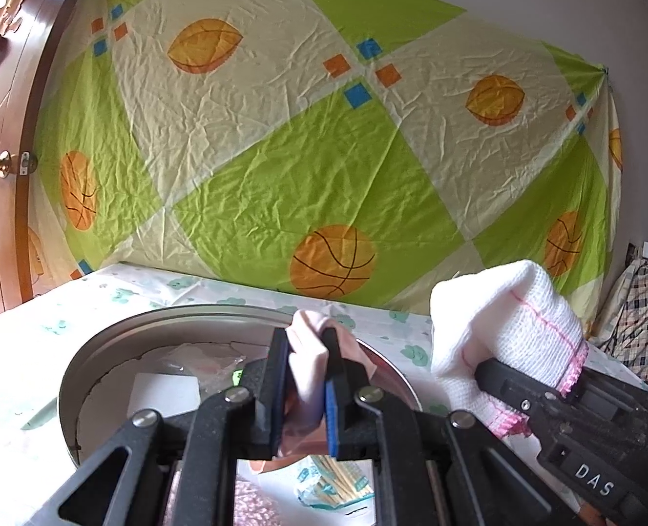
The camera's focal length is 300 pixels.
Along the viewing direction, how far away is the spot at [329, 46]?
Answer:
41.7 centimetres
Along the viewing direction, how far away is the white sponge at [162, 392]?
Answer:
19.5 centimetres
Along the viewing direction, how far away is the pale pink cloth at [306, 358]?
Answer:
9.4 centimetres
Along the viewing direction, how far away is the spot at [360, 434]?
Answer:
6.9 centimetres
Along the viewing direction, how far away is the round metal basin at [83, 367]?
Answer:
16.5 centimetres
Along the viewing direction, how far away is the spot at [235, 100]?
Answer:
43.5 centimetres
